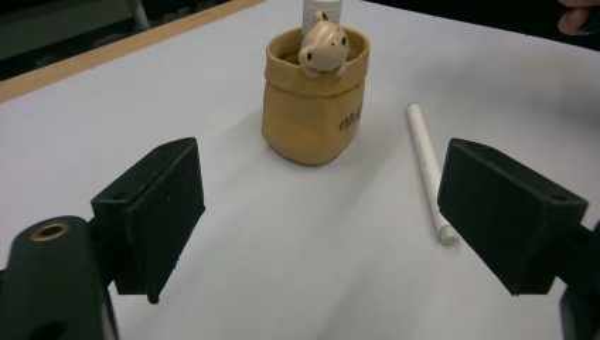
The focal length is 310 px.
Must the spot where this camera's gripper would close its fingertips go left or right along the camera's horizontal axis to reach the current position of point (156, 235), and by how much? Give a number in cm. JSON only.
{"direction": "left", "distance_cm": 4.6}

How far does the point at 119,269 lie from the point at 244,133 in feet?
0.67

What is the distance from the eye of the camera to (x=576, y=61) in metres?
0.36

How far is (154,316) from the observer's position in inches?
6.29

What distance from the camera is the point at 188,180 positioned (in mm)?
93

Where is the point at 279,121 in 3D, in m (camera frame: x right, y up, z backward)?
(-0.014, 0.035, -0.221)

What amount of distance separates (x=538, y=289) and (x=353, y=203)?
0.14 m

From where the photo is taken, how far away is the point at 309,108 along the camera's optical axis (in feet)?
0.67

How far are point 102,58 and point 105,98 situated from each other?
14.0cm

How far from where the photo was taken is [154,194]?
2.92 inches

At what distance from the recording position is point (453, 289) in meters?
0.17

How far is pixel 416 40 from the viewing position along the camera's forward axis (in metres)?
0.40

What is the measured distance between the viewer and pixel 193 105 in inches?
11.74

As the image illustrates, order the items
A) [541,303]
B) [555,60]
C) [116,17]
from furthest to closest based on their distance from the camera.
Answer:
[116,17] > [555,60] > [541,303]

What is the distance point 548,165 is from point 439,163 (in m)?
0.09

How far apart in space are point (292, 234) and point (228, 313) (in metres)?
0.06

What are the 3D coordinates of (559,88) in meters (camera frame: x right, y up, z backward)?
(0.276, 0.085, -0.321)

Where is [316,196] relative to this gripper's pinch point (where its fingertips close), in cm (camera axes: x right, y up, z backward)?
(0.2, -1.2, -10.6)

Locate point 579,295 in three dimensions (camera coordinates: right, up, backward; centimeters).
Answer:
(6.0, -2.7, -6.6)

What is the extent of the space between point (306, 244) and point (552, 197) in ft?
0.46

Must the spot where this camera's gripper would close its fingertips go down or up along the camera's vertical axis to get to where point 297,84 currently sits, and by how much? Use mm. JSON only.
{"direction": "up", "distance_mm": 61}

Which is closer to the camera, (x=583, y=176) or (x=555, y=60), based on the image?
(x=583, y=176)

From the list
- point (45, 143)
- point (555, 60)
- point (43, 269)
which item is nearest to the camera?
point (43, 269)

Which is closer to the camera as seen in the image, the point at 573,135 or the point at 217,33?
the point at 573,135

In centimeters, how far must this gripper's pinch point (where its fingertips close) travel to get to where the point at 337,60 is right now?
9.4

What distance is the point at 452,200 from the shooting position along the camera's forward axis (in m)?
0.10

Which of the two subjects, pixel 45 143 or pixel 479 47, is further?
pixel 479 47
